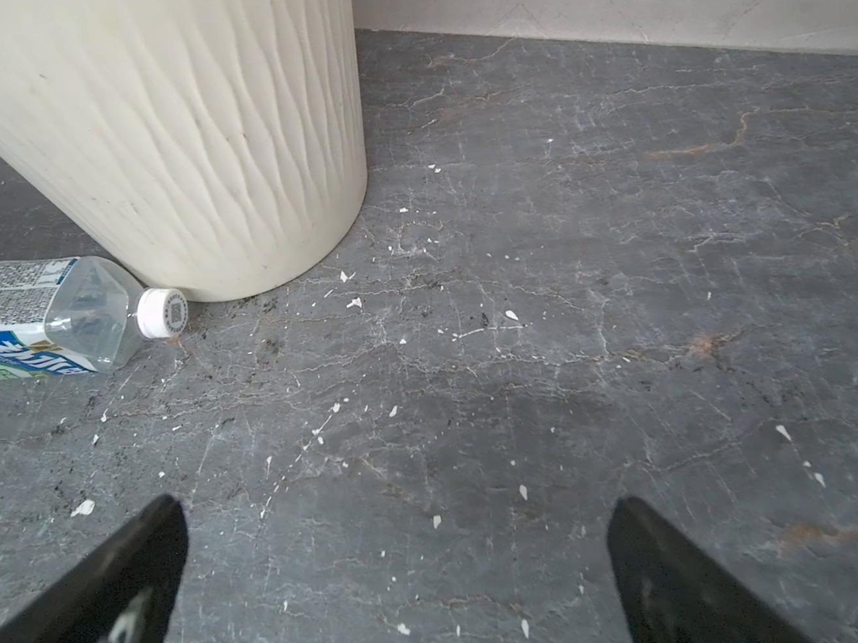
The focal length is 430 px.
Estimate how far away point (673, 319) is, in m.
0.29
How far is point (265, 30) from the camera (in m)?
0.20
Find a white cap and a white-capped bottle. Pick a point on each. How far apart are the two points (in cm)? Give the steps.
White cap: at (161, 305), depth ≈ 27.4 cm
White-capped bottle: at (61, 316), depth ≈ 25.7 cm
Gap in the image plane ≈ 4.9 cm
Depth gap = 27.4 − 25.7 = 1.7 cm
Total distance = √(gap in the image plane² + depth gap²) = √(4.9² + 1.7²) = 5.2 cm
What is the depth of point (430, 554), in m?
0.23
